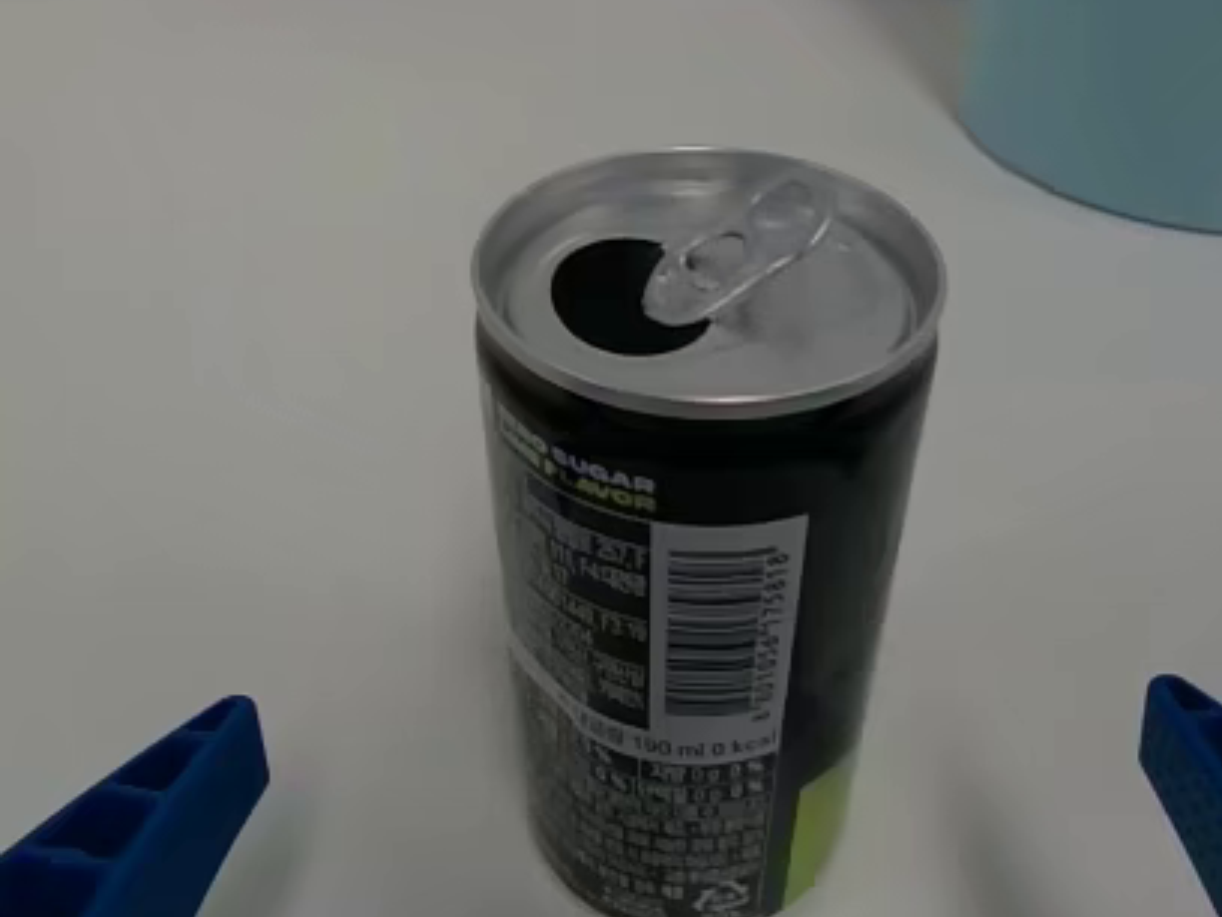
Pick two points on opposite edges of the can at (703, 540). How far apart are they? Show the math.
Real span ≈ 4.7 cm
Opposite edges: (498, 540), (897, 540)
Span in the image = 897 − 498 = 399 px
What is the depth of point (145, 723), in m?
0.200
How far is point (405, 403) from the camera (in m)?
0.273
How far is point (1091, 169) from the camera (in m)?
0.348
